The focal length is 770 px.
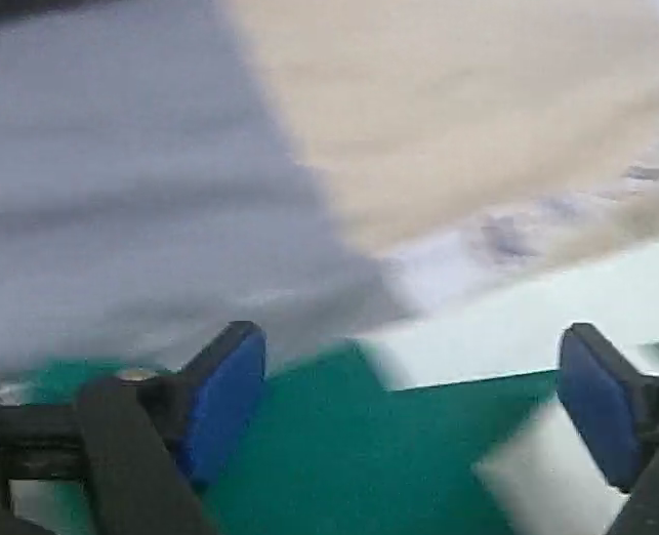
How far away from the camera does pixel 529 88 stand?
1.189 ft

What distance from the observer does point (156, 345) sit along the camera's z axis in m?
0.253

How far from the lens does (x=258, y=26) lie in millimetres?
325

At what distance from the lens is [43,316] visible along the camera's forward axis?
0.797 feet

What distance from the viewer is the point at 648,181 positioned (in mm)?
349

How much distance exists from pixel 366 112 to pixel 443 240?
2.61 inches

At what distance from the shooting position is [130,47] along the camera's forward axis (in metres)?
0.300

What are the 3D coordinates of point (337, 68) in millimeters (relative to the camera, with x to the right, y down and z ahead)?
(3, -86, 329)

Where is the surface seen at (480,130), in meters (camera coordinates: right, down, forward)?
(0.068, -0.061, 0.341)

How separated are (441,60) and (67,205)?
0.608ft

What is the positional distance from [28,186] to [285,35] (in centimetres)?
13.3

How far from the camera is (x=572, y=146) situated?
35.7cm

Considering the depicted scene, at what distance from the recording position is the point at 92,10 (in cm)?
30.0

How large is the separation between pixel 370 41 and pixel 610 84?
0.454 ft

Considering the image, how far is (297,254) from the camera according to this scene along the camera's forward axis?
0.284 metres

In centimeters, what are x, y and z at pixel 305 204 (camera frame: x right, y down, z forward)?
(-0.9, -2.4, 29.6)
